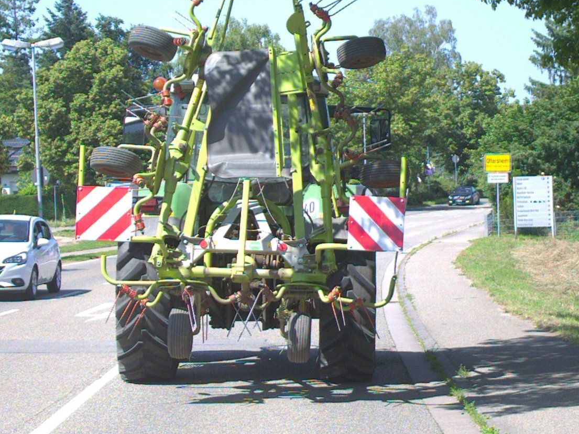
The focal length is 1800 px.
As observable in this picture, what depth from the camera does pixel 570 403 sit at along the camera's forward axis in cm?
1389

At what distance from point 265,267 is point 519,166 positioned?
52.0 m

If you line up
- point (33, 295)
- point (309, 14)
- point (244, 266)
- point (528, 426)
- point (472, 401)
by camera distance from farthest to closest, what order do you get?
point (33, 295) > point (244, 266) > point (472, 401) > point (309, 14) > point (528, 426)

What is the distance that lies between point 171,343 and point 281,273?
1.17 meters

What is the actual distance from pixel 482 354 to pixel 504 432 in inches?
252

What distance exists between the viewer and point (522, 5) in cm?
2105

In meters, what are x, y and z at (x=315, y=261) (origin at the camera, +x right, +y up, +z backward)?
(0.20, -0.34, -13.91)

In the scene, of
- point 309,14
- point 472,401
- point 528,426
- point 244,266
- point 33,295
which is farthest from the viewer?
point 33,295

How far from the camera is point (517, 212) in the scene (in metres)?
66.9

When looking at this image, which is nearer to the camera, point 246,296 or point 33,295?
point 246,296

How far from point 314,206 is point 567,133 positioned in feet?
184

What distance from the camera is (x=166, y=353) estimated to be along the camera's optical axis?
15.4 meters

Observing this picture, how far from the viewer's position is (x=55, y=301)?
3045cm

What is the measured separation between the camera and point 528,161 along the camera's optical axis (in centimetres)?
6490

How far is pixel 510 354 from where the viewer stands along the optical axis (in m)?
18.3

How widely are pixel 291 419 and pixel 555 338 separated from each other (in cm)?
746

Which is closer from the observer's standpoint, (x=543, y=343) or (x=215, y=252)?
(x=215, y=252)

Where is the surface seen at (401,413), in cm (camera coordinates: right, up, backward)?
(86, -151, -1382)

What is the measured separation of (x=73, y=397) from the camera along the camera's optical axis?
15.0 meters

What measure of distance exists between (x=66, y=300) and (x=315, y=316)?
16719 mm

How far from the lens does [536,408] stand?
44.8ft

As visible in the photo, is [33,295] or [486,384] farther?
[33,295]

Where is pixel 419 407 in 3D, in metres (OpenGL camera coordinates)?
(1.04, -1.50, -14.28)
